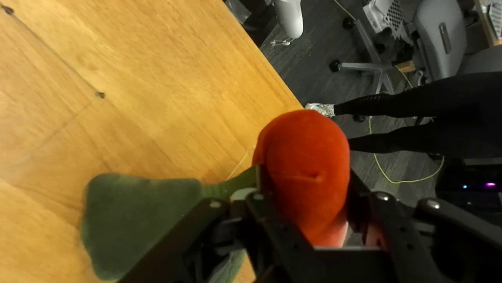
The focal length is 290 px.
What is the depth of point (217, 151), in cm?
25.1
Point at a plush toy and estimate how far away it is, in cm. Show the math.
Position in the image: (302, 146)
Endpoints: (270, 176), (348, 179)
Apparent span = sqrt((348 - 270)**2 + (179 - 176)**2) = 78 px
Physical span ~ 3.9 cm
Depth = focal length * physical span / apparent span = 290 * 3.9 / 78 = 14.5 cm
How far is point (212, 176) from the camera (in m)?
0.246
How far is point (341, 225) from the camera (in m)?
0.144
